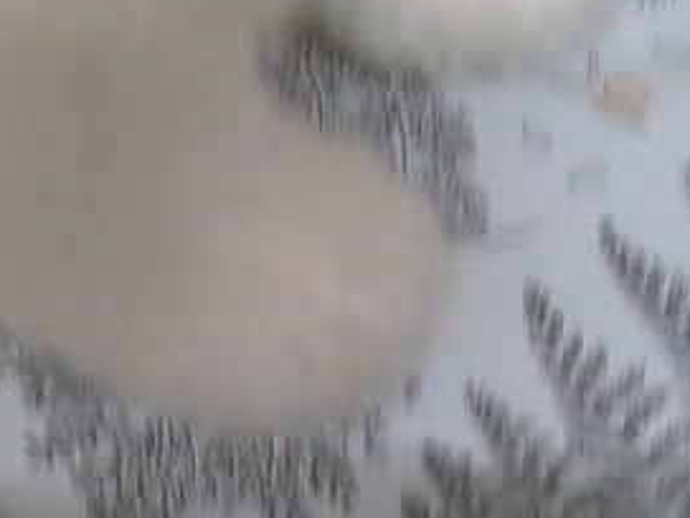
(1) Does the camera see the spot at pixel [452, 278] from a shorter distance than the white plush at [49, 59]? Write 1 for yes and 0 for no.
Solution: 0
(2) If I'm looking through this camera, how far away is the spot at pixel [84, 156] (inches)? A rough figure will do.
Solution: The spot at pixel [84, 156] sits about 4 in away.
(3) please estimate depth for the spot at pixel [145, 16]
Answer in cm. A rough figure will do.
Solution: Close to 10 cm.
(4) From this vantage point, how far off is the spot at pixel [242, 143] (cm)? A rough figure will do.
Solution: Estimated at 12 cm.
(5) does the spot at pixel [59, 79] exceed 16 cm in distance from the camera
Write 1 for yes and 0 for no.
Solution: 0
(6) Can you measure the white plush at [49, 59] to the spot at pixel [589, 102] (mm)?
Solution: Approximately 117 mm.
